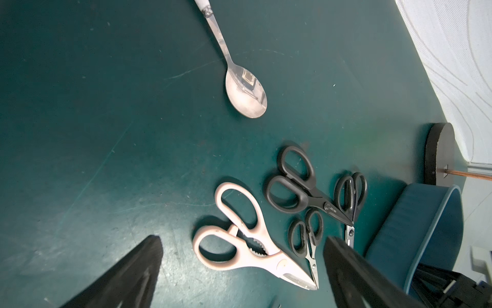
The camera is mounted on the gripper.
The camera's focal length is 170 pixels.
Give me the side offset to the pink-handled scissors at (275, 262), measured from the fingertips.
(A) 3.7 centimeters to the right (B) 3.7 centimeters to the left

A

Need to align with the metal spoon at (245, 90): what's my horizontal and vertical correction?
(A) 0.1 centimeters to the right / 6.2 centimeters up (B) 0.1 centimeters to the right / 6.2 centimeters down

A

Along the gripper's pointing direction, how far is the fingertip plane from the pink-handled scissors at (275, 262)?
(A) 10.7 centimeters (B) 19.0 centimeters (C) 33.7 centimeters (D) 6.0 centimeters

D

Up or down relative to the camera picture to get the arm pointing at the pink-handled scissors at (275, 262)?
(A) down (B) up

A

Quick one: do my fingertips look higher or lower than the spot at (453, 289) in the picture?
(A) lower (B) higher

B

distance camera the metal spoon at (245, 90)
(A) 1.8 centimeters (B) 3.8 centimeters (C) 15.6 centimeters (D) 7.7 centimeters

C

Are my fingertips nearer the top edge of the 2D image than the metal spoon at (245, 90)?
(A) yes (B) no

B

